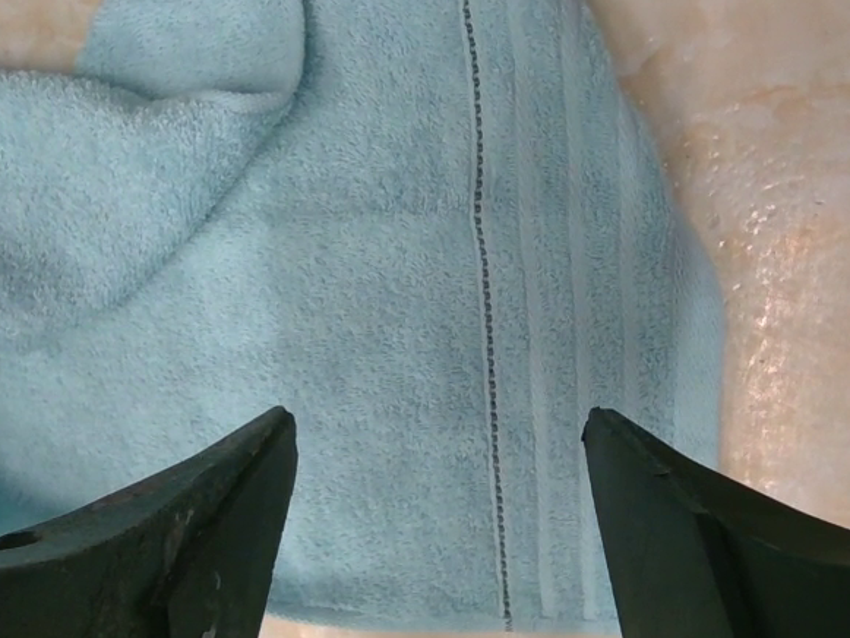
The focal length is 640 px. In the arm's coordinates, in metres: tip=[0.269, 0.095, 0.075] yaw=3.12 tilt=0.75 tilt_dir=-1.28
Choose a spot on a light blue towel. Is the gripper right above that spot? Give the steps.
Light blue towel: at (325, 214)
Where the gripper would land: (500, 365)
Gap right in the picture ≈ -0.060 m
Gap up in the picture ≈ 0.049 m
Picture right, in the arm's axes = (cos(yaw), sin(yaw)) = (cos(3.12), sin(3.12)) = (-1.000, 0.022)
Picture up, in the arm's axes = (-sin(yaw), cos(yaw)) = (-0.022, -1.000)
Move = gap right × picture right + gap up × picture up = -0.060 × (-1.000, 0.022) + 0.049 × (-0.022, -1.000) = (0.059, -0.050) m
New position = tip + move = (0.269, 0.095) + (0.059, -0.050) = (0.328, 0.045) m
Length of the move = √(0.059² + (-0.050)²) = 0.077 m
Lined up (within 0.02 m)? 0.077 ≥ 0.02, so no
